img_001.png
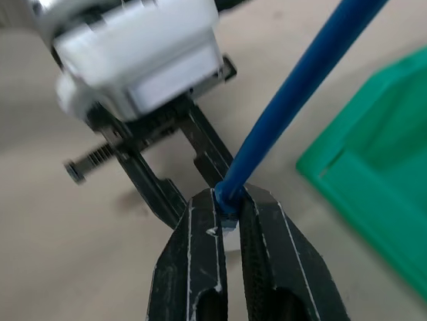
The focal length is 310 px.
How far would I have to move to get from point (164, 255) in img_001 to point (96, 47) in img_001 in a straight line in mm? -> 66 mm
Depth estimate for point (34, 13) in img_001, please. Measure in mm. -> 134 mm
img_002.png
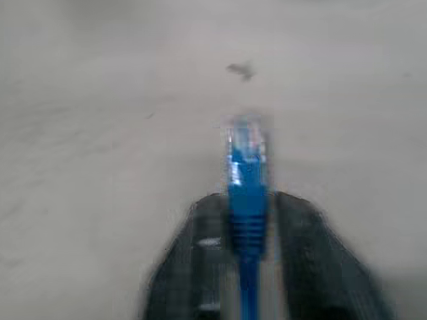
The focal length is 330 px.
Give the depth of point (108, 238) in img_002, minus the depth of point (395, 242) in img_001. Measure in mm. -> -58 mm
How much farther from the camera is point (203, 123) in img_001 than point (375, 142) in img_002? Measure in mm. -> 58 mm
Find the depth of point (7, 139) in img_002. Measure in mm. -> 103 mm
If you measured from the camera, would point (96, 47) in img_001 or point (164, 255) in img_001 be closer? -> Point (164, 255) in img_001
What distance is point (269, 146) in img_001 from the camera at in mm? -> 70 mm
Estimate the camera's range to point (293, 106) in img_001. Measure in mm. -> 63 mm
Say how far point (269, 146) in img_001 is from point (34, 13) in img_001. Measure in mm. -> 131 mm
